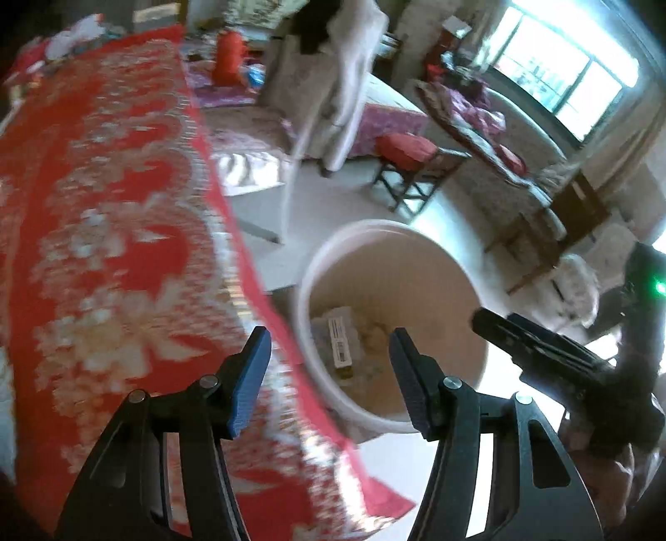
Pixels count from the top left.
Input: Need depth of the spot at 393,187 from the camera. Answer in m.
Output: 1.489 meters
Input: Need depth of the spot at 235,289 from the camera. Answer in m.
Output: 0.190 meters
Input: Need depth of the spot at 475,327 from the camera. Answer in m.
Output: 0.167 meters
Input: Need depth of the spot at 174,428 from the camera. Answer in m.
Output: 0.060 meters
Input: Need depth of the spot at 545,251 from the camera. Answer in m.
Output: 1.115 meters
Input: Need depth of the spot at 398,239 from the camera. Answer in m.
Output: 0.344 meters
